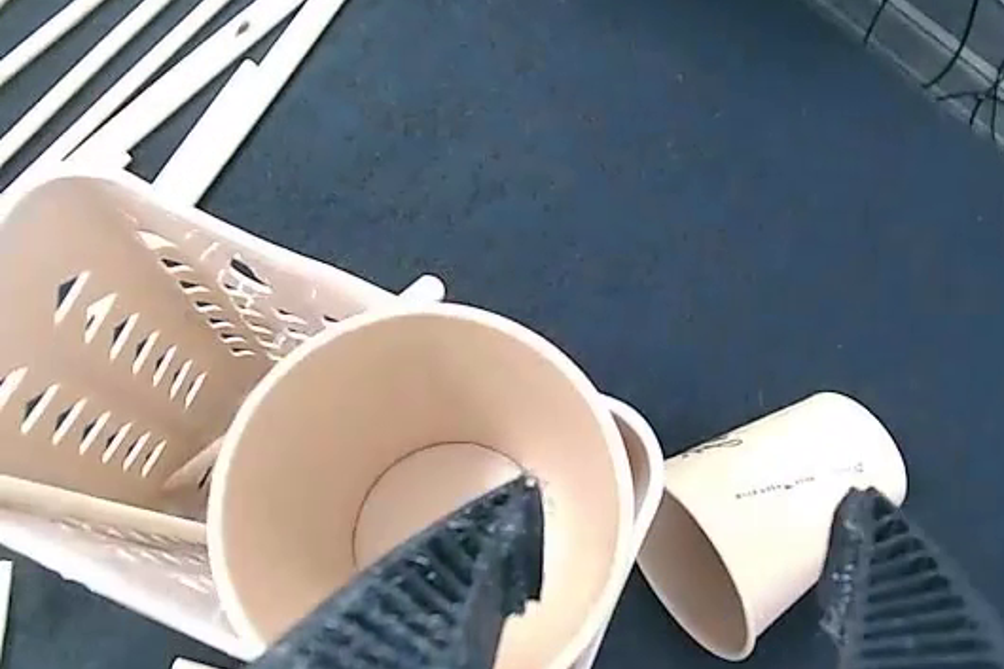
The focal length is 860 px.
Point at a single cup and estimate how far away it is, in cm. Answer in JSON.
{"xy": [756, 516], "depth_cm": 27.7}
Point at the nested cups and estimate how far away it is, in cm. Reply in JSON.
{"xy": [322, 431], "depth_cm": 18.8}
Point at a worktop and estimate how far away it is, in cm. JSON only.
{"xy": [796, 205], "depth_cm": 38.4}
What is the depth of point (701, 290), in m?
0.367
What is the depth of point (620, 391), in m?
0.351
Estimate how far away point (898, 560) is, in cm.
11.0
